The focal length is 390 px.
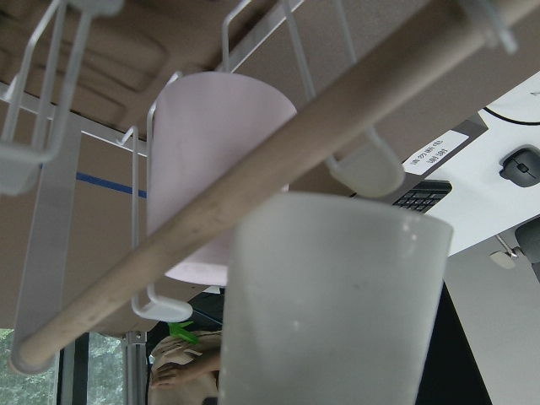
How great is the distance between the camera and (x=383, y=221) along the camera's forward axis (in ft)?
0.332

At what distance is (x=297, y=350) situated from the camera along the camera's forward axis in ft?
0.343

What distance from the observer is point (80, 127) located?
282mm

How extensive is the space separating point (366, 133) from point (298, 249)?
0.047 metres

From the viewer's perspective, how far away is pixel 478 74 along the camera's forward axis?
0.336 m

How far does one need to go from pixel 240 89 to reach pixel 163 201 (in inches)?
2.37

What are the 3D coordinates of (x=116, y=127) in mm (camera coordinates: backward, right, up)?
(-305, -121, 57)

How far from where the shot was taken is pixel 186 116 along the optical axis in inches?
6.85

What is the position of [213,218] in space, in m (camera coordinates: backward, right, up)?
(-0.116, -0.017, -0.005)

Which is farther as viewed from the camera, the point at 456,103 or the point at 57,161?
the point at 456,103

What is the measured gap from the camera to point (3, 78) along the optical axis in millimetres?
250

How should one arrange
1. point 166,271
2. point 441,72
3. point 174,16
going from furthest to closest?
point 174,16, point 166,271, point 441,72

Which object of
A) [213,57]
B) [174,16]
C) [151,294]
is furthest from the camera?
[213,57]

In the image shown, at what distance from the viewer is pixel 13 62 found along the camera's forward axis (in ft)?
0.794

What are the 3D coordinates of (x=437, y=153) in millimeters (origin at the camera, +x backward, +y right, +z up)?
(-493, 211, 60)

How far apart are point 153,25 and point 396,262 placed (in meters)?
0.215

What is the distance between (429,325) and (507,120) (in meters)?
0.494

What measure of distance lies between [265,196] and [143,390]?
0.669 metres

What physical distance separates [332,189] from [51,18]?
30.7cm

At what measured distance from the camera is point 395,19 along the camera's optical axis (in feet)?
0.897

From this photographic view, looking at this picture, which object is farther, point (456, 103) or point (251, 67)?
point (456, 103)

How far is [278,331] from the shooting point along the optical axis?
0.350 feet

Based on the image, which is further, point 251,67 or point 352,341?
point 251,67
